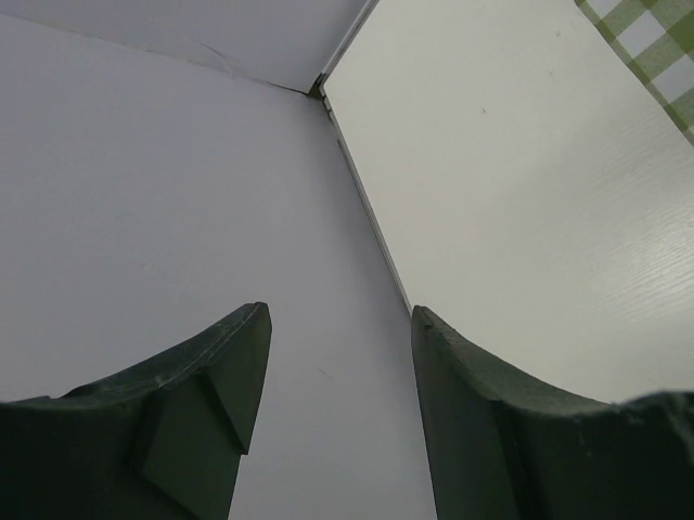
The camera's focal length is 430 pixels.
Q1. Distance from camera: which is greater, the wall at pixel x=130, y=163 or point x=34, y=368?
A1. The wall at pixel x=130, y=163

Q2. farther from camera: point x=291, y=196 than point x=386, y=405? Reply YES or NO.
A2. YES

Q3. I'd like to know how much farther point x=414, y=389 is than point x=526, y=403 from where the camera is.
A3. 45.5 centimetres

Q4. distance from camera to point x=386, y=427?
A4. 46.9 centimetres

